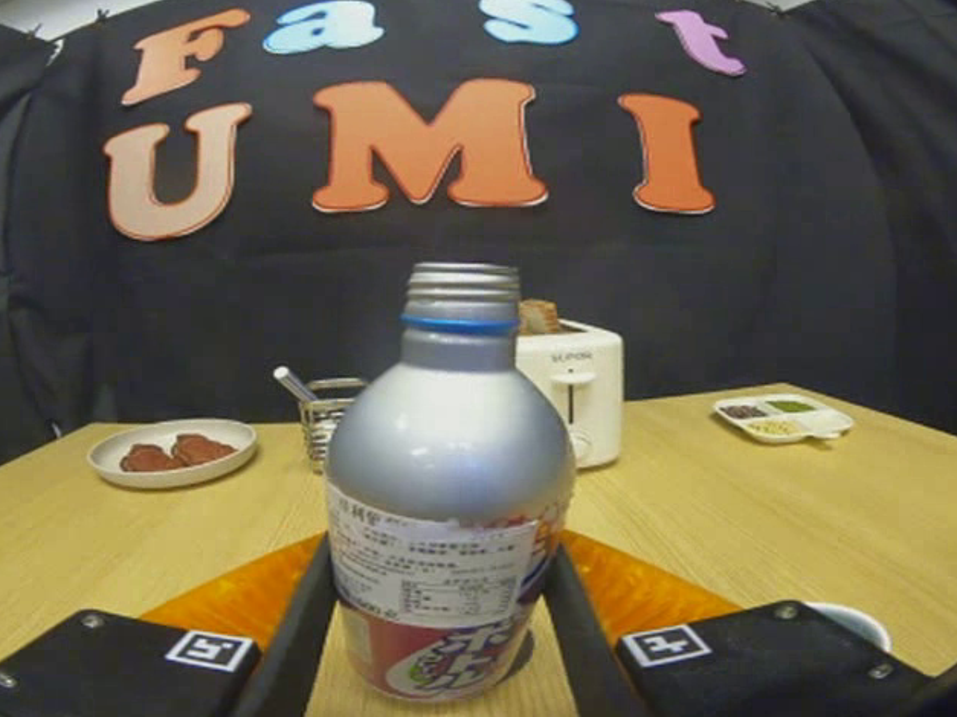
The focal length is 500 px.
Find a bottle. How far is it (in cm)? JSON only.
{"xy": [447, 472], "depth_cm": 10.0}
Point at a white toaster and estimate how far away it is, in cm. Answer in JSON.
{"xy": [570, 362], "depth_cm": 45.0}
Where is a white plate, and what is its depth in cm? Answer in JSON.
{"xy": [223, 430], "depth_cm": 62.3}
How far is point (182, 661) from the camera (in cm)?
6.4
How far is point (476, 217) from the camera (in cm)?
74.1
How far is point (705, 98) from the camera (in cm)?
64.4
